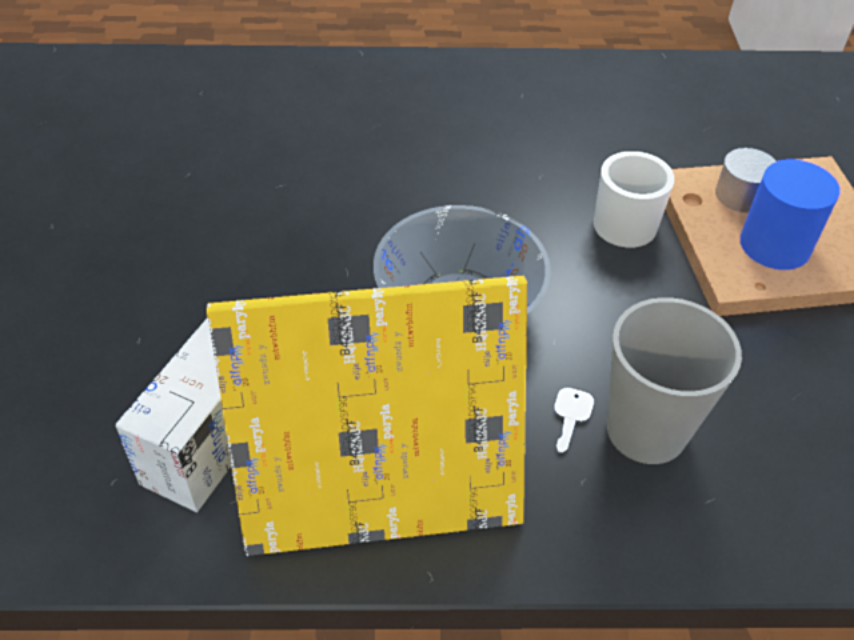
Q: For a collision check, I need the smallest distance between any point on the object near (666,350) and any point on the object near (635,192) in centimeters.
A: 12.6
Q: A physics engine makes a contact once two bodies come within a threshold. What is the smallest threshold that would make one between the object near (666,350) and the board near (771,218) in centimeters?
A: 8.5
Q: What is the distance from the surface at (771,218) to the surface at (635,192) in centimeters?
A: 10.7
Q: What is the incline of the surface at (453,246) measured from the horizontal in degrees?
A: 50
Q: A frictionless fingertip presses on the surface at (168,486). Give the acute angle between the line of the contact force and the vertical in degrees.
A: 90
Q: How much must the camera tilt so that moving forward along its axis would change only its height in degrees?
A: 41
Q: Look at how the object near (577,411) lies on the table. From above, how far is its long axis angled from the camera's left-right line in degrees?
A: 71
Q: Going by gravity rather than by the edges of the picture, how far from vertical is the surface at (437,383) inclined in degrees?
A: 22
